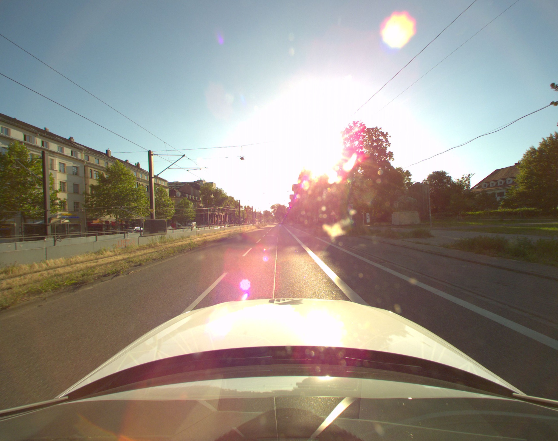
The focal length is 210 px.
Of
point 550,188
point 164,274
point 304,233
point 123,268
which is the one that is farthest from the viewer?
point 550,188

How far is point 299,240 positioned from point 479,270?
11134mm

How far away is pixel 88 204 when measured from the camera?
1460 inches

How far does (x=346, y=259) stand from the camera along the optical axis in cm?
809

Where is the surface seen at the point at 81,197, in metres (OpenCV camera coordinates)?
(-39.50, -4.25, 41.03)

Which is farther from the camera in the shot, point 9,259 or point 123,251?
point 123,251

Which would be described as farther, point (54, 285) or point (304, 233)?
point (304, 233)

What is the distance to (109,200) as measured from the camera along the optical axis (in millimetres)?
38044

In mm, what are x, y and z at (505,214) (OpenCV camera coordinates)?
(45101, -885, 42283)

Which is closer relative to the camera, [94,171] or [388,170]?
[388,170]

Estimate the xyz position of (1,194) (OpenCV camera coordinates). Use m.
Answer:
(-31.85, -2.71, 23.63)

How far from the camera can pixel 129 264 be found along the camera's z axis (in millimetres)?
7234

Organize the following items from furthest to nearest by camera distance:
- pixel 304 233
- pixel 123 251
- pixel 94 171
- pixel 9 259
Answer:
1. pixel 94 171
2. pixel 304 233
3. pixel 123 251
4. pixel 9 259

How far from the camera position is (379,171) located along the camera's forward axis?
40.3 meters

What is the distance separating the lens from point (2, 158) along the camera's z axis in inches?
971

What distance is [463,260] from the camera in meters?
6.82

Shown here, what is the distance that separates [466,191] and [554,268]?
60.9 m

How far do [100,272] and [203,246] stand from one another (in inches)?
262

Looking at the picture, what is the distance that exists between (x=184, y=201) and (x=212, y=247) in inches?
2555

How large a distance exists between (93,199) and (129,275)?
148ft

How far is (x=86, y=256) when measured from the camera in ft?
31.4

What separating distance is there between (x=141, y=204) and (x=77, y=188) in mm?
12209

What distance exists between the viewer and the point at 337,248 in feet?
36.5
